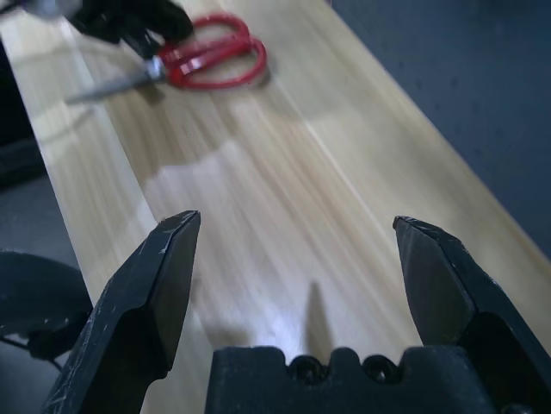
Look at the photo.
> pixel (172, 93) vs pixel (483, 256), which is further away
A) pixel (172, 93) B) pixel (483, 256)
A) pixel (172, 93)
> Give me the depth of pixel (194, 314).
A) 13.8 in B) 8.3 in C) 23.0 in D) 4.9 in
B) 8.3 in
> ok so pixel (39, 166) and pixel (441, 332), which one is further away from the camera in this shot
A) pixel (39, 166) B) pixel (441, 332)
A) pixel (39, 166)
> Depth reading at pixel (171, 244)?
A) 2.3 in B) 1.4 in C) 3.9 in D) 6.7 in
C) 3.9 in
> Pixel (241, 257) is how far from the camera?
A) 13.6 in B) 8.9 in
B) 8.9 in
